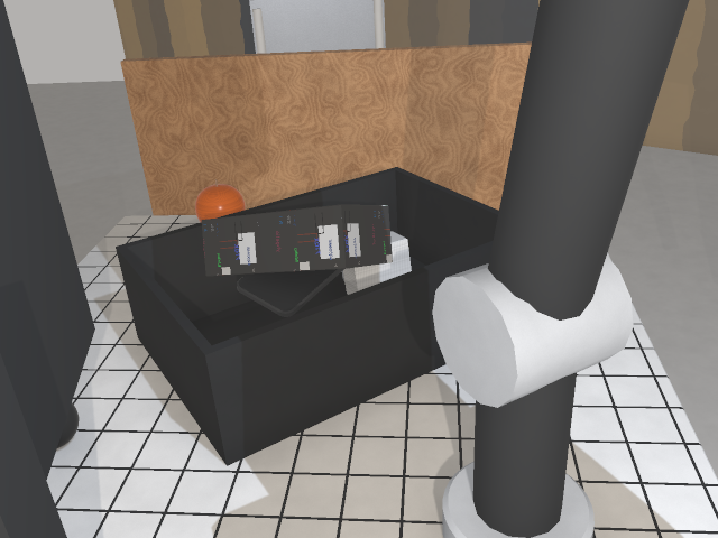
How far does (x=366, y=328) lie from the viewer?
2.134 ft

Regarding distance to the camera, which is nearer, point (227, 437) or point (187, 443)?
point (227, 437)

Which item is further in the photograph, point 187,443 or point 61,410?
point 187,443

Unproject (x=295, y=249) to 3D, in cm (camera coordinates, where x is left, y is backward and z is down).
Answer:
(6.2, -68.0, -1.9)

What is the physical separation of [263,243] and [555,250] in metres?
0.39

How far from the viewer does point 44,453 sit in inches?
17.96

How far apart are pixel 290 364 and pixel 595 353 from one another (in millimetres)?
284

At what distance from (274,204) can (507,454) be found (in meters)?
0.48

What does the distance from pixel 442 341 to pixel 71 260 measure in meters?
0.32

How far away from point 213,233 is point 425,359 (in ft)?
0.85

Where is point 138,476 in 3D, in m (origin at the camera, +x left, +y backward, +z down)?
(0.195, -0.613, 0.184)

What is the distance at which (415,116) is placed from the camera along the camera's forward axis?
3.800ft

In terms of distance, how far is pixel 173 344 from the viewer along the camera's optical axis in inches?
25.80

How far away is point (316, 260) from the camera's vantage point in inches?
26.31

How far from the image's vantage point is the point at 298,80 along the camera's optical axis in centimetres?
114.9

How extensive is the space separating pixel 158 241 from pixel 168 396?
0.17 metres

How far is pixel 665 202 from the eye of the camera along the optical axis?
2681 mm

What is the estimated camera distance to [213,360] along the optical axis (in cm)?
56.8

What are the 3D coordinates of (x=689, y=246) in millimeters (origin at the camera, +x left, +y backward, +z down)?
(-1119, -2348, -78)

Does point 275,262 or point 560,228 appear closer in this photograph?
point 560,228

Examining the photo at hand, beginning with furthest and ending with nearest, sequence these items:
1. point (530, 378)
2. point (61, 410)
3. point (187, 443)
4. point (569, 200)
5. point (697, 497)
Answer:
point (187, 443) → point (697, 497) → point (61, 410) → point (530, 378) → point (569, 200)

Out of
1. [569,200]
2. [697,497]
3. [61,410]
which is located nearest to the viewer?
[569,200]

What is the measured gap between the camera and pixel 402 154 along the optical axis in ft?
3.91
